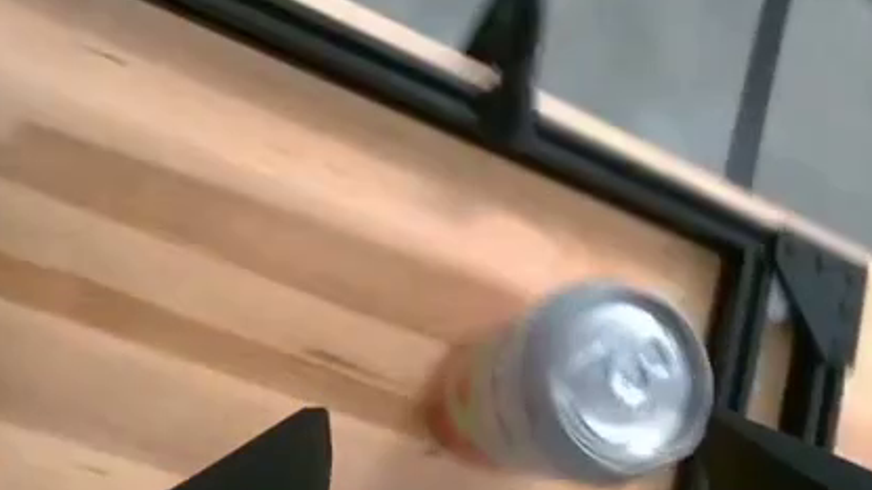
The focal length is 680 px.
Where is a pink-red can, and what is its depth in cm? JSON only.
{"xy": [580, 388], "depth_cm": 20.0}
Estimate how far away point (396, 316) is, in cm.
30.9
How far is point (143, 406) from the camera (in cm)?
27.1
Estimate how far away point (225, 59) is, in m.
0.30
